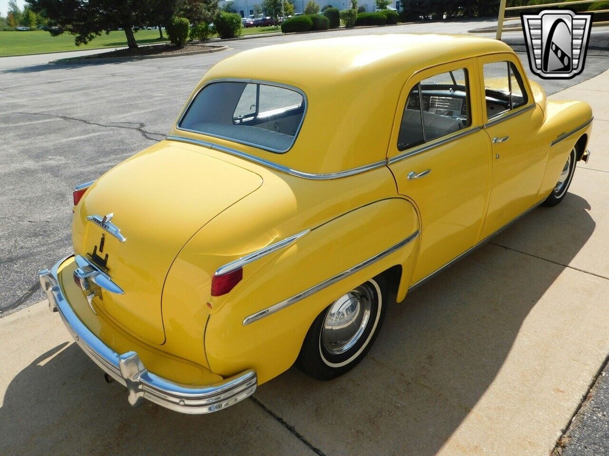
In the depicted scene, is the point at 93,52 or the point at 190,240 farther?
the point at 93,52

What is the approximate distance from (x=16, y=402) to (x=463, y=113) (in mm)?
3375

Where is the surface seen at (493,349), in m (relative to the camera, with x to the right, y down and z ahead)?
(1.21, 0.78, 3.03)

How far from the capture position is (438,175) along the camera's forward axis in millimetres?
2889

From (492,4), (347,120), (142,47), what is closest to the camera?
(347,120)

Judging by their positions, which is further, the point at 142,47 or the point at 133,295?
the point at 142,47

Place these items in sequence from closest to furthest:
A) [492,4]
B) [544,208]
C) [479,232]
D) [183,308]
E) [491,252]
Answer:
[183,308] → [479,232] → [491,252] → [544,208] → [492,4]

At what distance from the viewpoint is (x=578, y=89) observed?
10.2 m

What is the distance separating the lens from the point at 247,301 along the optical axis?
2076 millimetres

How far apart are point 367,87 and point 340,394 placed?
5.75 feet

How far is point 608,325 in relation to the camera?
10.4ft

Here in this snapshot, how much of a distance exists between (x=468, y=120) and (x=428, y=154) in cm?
57

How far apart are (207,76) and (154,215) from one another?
4.76ft

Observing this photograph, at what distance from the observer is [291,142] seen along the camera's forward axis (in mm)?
2609

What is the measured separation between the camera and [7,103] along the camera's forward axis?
12.5 m

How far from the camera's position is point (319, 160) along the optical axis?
8.14ft

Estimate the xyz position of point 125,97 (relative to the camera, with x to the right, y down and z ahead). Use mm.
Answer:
(-4717, -3439, 12430)

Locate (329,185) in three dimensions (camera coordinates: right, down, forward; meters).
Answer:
(0.13, -0.22, 2.44)

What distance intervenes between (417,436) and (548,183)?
281cm

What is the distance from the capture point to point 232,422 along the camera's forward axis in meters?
2.59

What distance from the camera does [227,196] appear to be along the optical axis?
235 centimetres

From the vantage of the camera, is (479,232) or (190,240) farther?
(479,232)

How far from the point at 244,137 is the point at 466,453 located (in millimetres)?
2098
